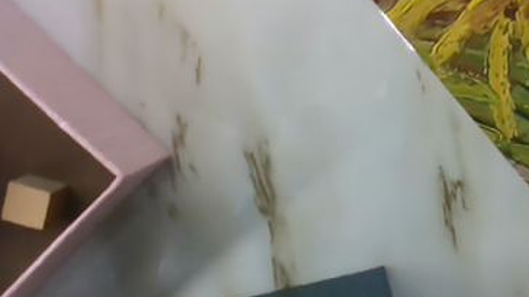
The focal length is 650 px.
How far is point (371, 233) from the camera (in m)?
0.333
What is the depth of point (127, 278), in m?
0.334
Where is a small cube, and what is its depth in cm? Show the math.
Location: (37, 194)
Edge pixels: (29, 226), (41, 178)
Size in pixels = sqrt((41 - 29)^2 + (226 - 178)^2) = 49 px
Real size ≈ 2.3 cm
Depth = focal length * real size / size in pixels = 650 * 2.3 / 49 = 30.5 cm
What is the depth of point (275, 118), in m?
0.323
